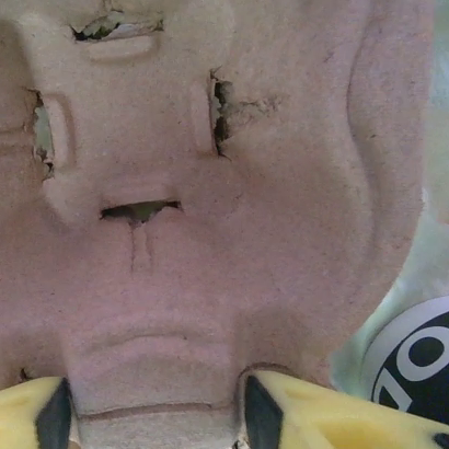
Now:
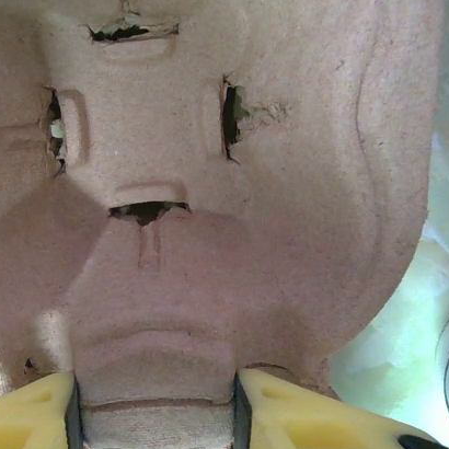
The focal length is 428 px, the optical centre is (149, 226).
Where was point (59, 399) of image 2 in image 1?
moved
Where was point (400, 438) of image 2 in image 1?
on the gripper
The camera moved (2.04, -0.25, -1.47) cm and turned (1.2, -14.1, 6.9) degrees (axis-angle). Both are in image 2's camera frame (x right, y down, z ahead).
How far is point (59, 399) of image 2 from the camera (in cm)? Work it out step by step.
In image 1: it moved, so can't triangulate
Depth ~ 7.8 cm
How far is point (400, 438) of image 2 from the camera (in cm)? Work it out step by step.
In image 1: it moves with the camera, so can't triangulate
Depth ~ 6.2 cm
